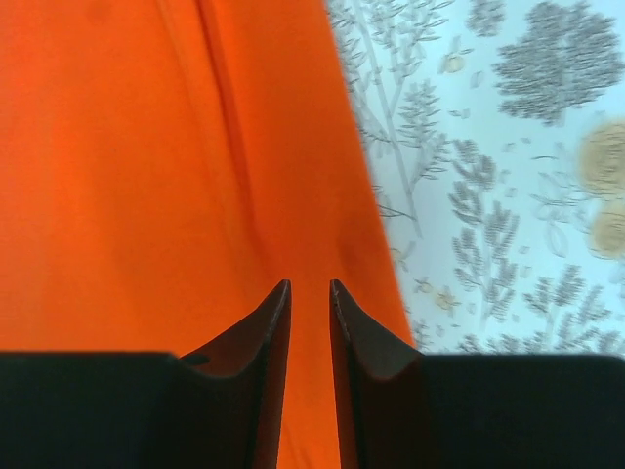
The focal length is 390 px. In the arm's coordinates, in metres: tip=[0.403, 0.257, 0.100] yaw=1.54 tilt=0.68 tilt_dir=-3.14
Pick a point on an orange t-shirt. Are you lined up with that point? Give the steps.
Orange t-shirt: at (183, 171)
Going straight down, the gripper lands at: (315, 248)
Gap right in the image ≈ -0.075 m
Gap up in the image ≈ 0.044 m
Image right, in the arm's axes = (cos(yaw), sin(yaw)) = (cos(1.54), sin(1.54)) = (0.031, 1.000)
Image up, in the arm's axes = (-sin(yaw), cos(yaw)) = (-1.000, 0.031)
Move = gap right · image right + gap up · image up = -0.075 · (0.031, 1.000) + 0.044 · (-1.000, 0.031) = (-0.046, -0.074) m
New position = tip + move = (0.403, 0.257) + (-0.046, -0.074) = (0.357, 0.183) m
Distance to move = √((-0.046)² + (-0.074)²) = 0.087 m
Lined up (within 0.02 m)? 0.087 ≥ 0.02, so no
